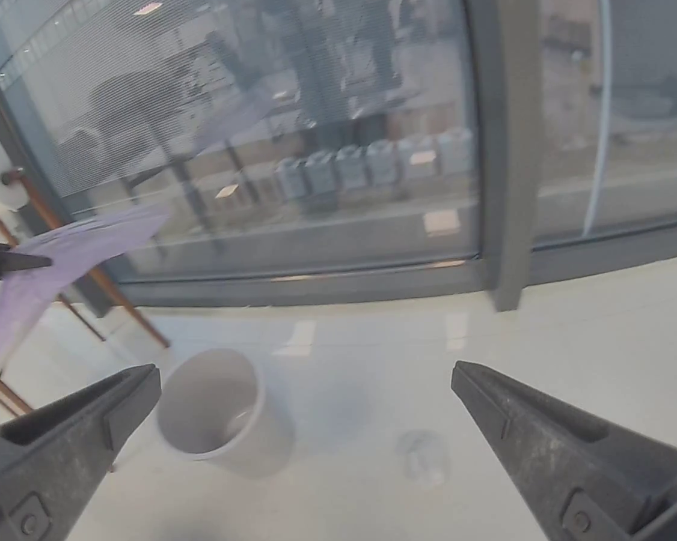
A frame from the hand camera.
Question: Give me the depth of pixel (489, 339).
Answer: Estimated at 28.4 inches.

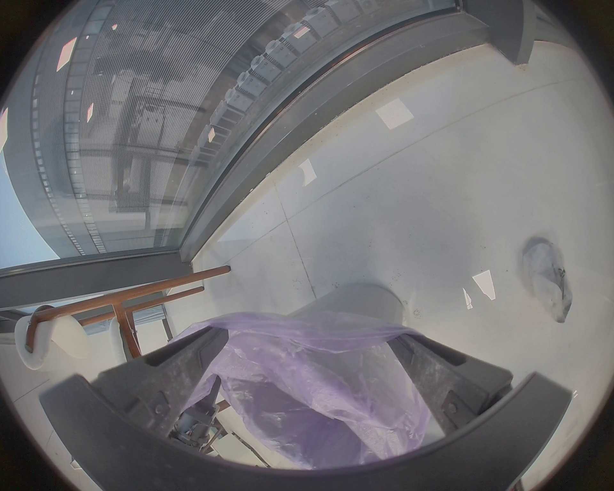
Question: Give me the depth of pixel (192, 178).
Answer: Estimated at 16.2 inches.

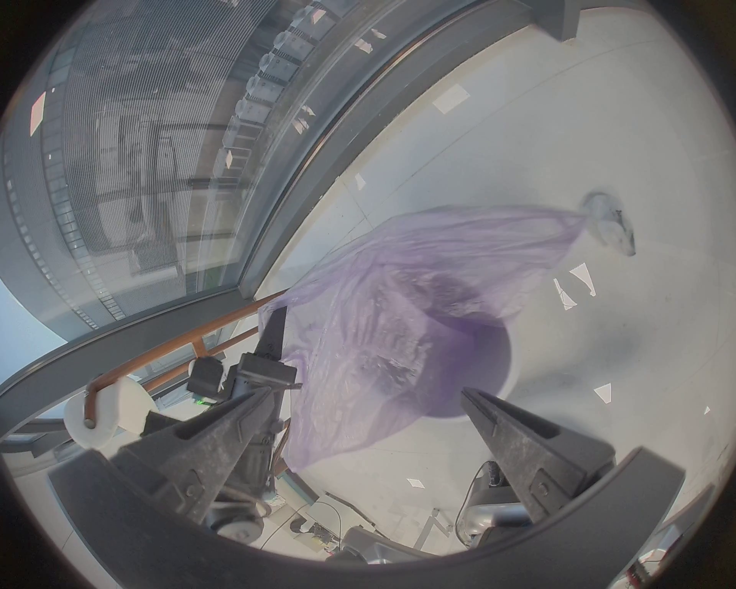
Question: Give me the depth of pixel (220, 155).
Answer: Estimated at 12.1 inches.

